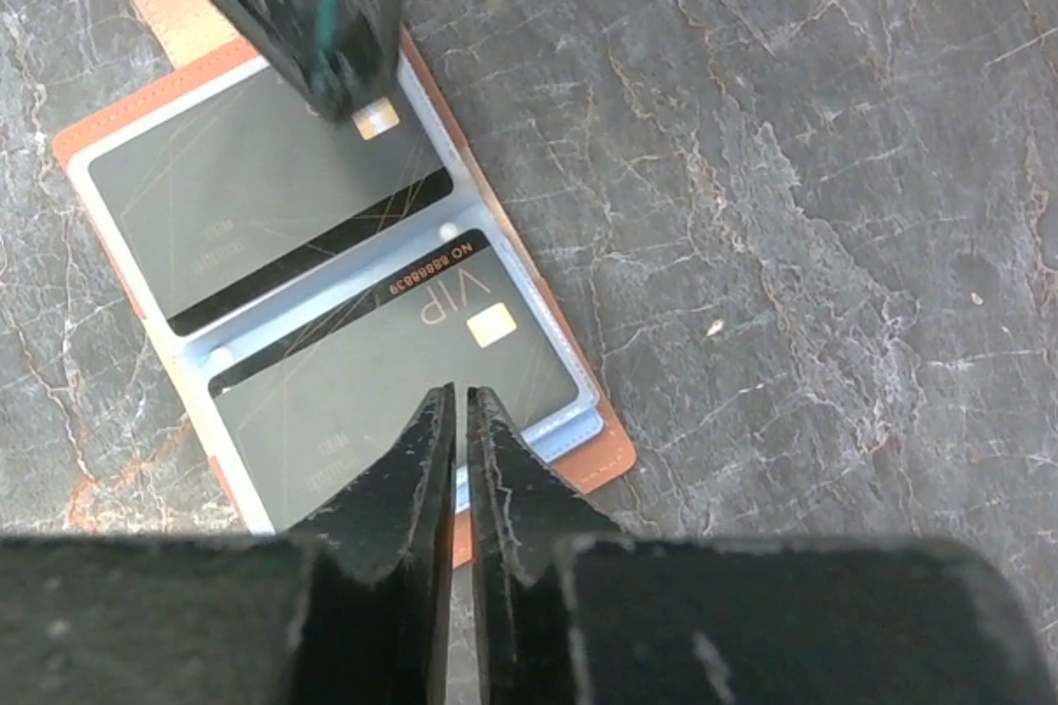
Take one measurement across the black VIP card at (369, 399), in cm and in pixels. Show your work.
Physical span ≈ 8.4 cm
Opposite edges: (246, 466), (530, 312)
Apparent span = √((530 - 246)² + (466 - 312)²) = 323 px
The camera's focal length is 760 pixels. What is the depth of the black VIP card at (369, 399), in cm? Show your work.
Depth = focal length · physical span / apparent span = 760 · 8.4 / 323 = 19.8 cm
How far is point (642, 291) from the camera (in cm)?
21.4
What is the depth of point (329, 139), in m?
0.203
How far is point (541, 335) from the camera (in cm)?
19.7
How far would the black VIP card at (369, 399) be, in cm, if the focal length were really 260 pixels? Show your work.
Depth = focal length · physical span / apparent span = 260 · 8.4 / 323 = 6.8 cm
